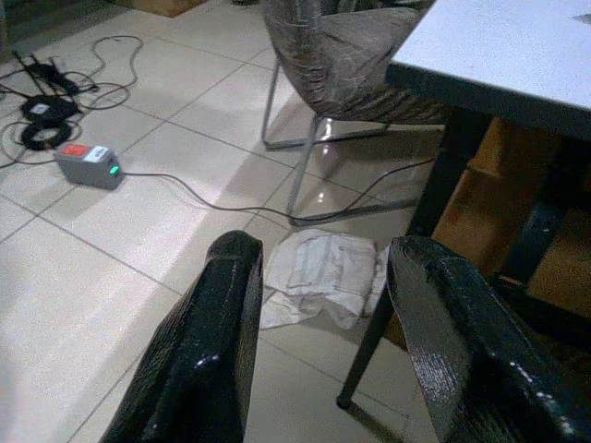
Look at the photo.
Q: Distance of the surface at (75, 93) from the lens? Give it in inches. Roughly is fine.
A: 56 inches
Q: Which is the far one, the surface at (397, 307) or the surface at (162, 257)?
A: The surface at (162, 257)
Q: Distance, the surface at (108, 185) to the surface at (52, 245)? Give it in inches. Roughly is fine.
A: 9 inches
